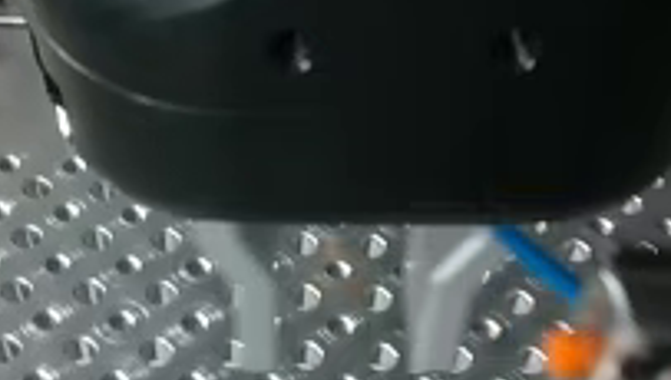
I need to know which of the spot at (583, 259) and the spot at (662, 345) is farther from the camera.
spot at (583, 259)
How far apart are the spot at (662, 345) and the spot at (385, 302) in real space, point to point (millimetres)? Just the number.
220
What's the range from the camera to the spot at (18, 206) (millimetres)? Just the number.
295
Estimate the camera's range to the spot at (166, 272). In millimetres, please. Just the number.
282
